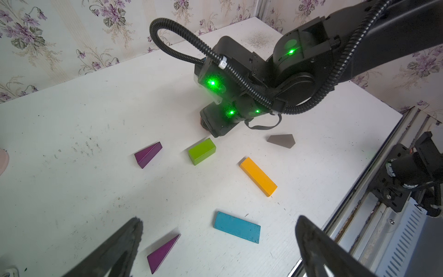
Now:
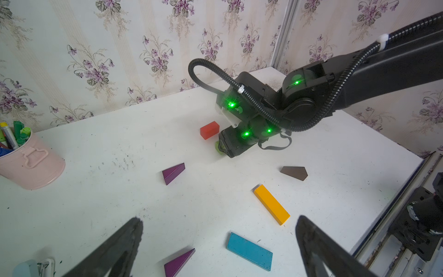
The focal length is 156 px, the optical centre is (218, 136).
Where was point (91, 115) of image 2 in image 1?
[34, 89]
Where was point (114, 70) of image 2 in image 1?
[49, 24]
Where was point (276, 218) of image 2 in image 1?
[263, 190]
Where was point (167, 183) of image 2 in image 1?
[142, 166]
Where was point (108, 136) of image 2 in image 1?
[61, 115]
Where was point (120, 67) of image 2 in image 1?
[56, 20]
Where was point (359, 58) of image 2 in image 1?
moved
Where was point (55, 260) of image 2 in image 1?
[19, 268]
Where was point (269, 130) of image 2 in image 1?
moved
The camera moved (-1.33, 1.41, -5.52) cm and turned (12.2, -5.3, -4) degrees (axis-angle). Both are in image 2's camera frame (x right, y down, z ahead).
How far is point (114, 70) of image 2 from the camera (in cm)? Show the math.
Match in image 1: (49, 24)
Lens distortion: small, but non-square pixels can throw off triangulation
Estimated depth ≈ 53.1 cm
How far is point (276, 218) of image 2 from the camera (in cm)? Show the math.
Match in image 1: (263, 190)
Lens distortion: small, but non-square pixels can throw off triangulation
Estimated depth ≈ 36.1 cm
